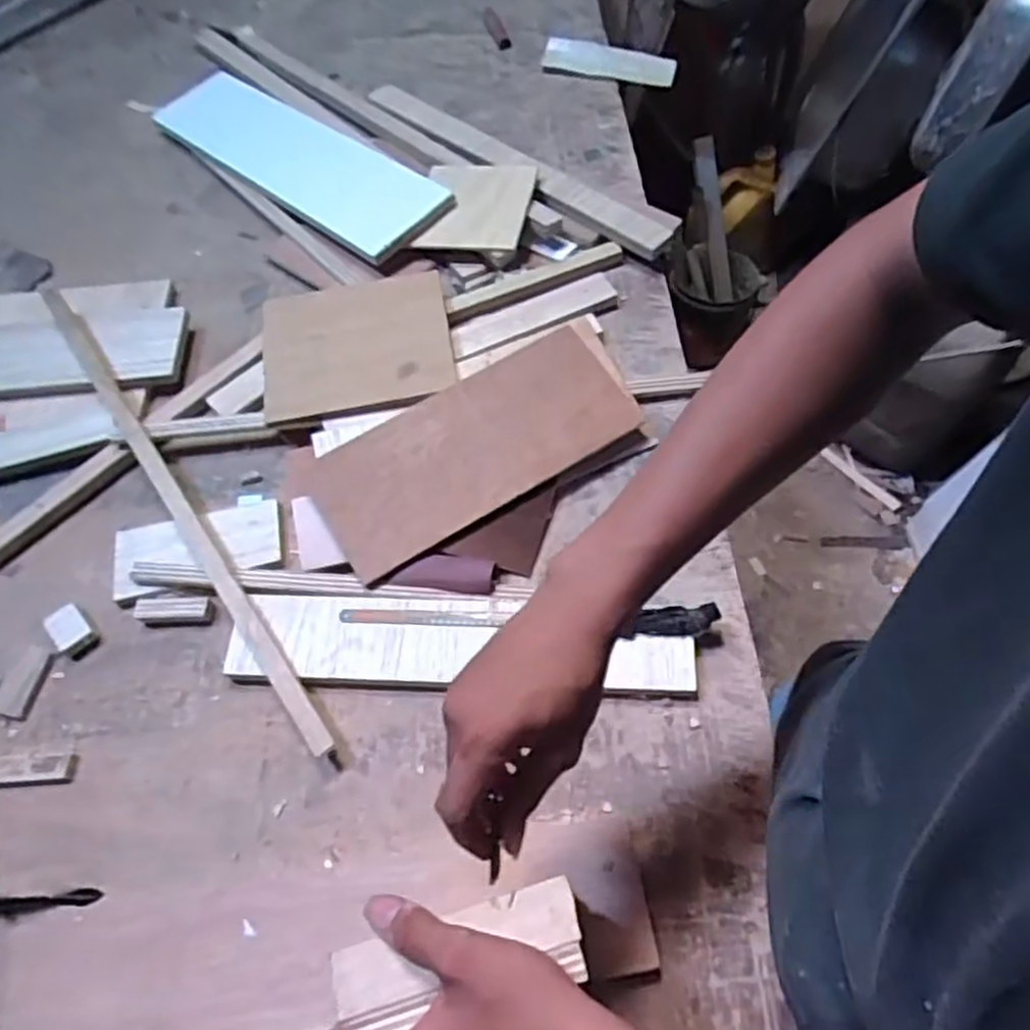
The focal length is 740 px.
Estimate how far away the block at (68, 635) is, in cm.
67.1
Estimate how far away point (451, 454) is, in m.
0.705
